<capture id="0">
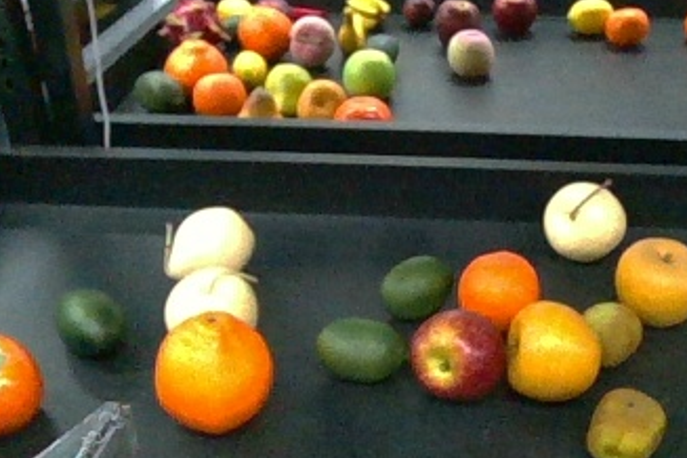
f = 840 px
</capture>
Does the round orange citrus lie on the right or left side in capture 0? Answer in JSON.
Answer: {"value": "left"}
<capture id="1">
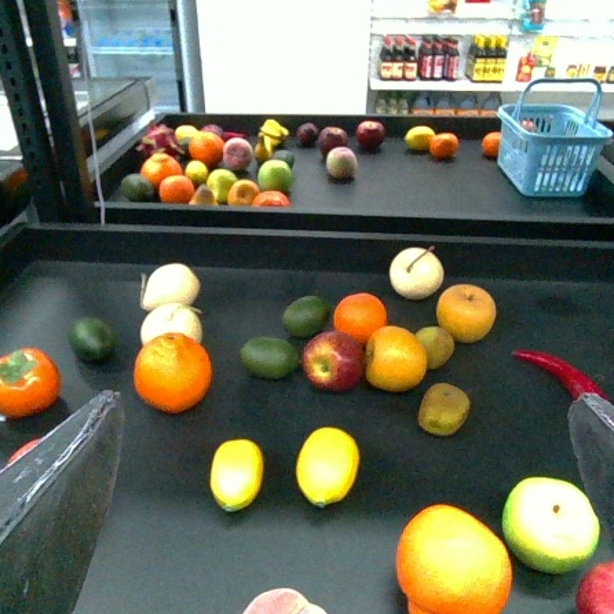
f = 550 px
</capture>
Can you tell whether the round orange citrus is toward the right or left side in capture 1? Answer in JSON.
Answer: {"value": "left"}
